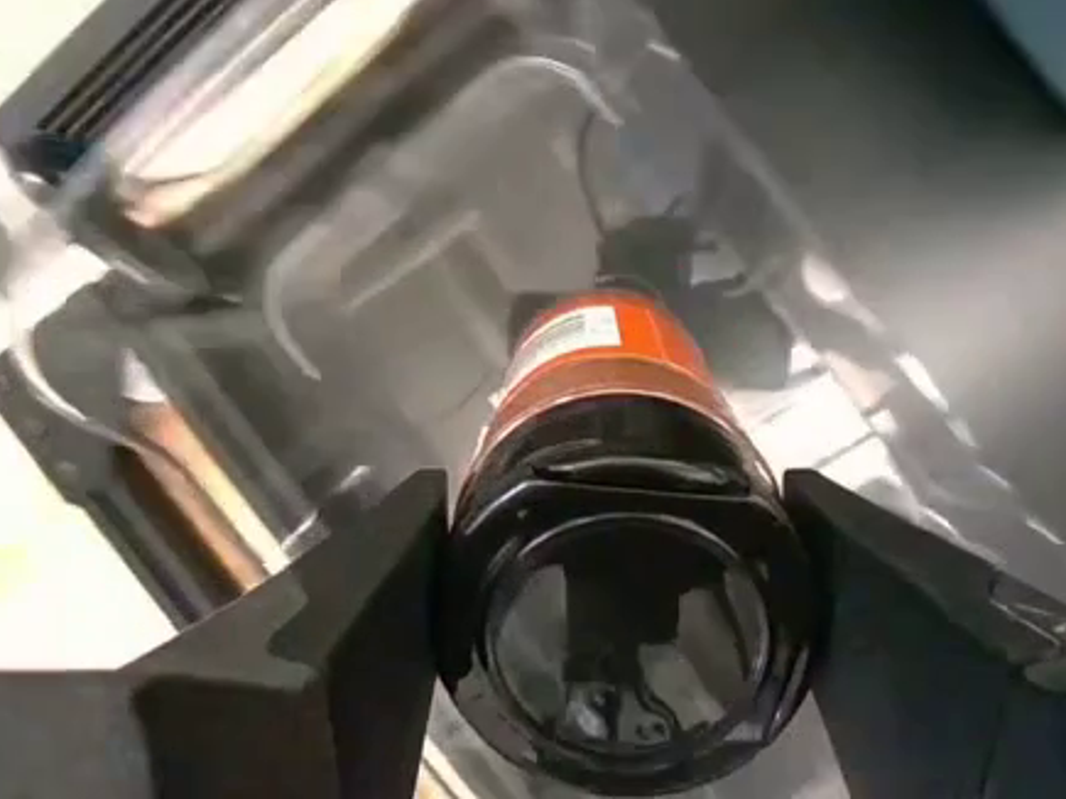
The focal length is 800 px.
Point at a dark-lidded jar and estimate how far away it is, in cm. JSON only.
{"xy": [613, 408], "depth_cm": 9.8}
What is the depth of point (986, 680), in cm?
6.3
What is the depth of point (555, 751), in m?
0.088
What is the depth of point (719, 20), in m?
0.262
